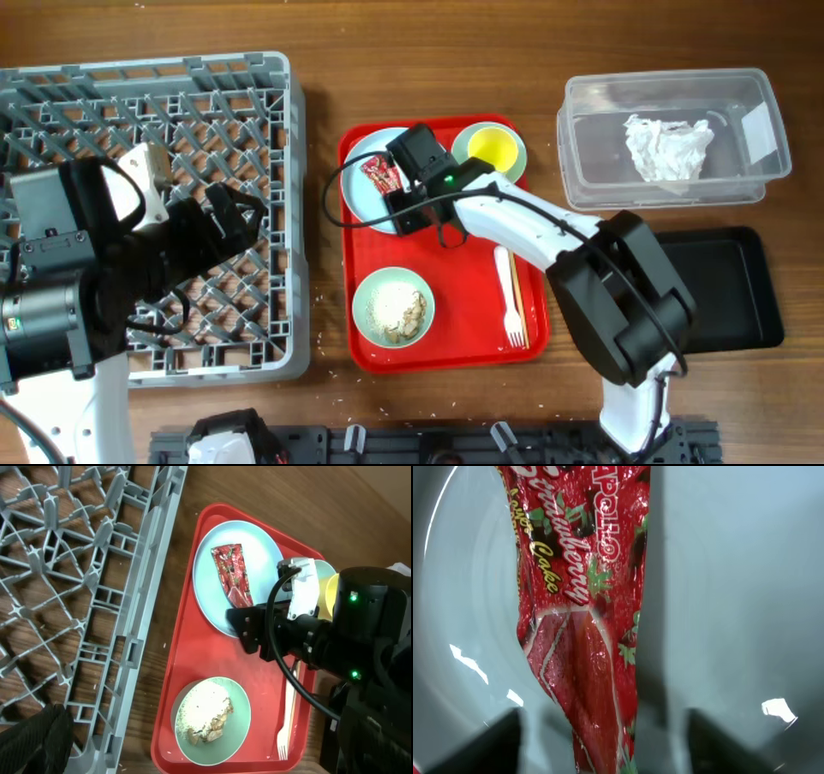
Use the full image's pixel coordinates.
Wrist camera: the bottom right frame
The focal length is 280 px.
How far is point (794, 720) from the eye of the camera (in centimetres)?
10.0

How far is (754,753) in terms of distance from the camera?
0.103 metres

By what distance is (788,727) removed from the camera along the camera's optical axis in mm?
101

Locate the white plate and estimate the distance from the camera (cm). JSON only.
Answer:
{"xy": [744, 594], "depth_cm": 9.9}

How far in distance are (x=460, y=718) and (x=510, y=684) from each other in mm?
24

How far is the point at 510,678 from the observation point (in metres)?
0.109

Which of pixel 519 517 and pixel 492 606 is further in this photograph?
pixel 492 606

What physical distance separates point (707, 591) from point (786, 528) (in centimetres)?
3.2

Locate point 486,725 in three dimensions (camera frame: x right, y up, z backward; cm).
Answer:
(-5.3, -4.3, -10.9)

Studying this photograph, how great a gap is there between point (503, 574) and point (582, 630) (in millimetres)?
46

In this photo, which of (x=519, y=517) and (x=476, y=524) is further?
(x=476, y=524)

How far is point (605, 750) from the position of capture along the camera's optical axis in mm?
83

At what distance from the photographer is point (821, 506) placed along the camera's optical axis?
0.302 ft

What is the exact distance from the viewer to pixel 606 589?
0.084 meters

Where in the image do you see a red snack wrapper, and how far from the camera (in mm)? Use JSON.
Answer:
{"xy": [581, 612], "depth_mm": 83}

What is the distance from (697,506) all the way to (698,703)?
7.0cm

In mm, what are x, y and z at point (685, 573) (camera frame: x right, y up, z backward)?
(24, 17, -101)

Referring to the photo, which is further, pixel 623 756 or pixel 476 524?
pixel 476 524

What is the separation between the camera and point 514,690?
4.28 inches
